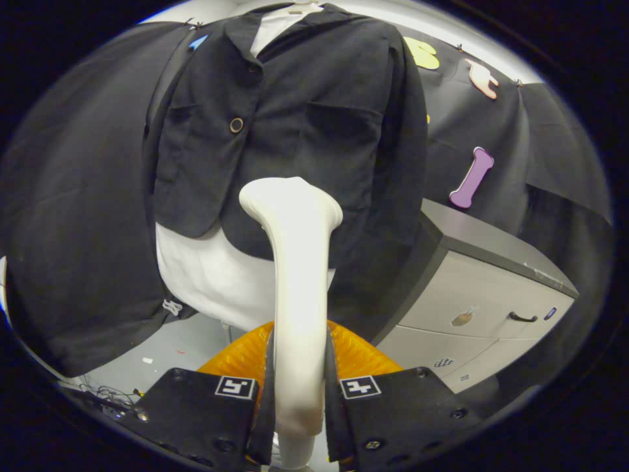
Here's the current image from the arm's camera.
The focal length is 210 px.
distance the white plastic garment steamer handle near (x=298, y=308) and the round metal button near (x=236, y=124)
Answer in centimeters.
28.2
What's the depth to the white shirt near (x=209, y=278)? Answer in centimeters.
30.4
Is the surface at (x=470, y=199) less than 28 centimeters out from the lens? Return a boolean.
false
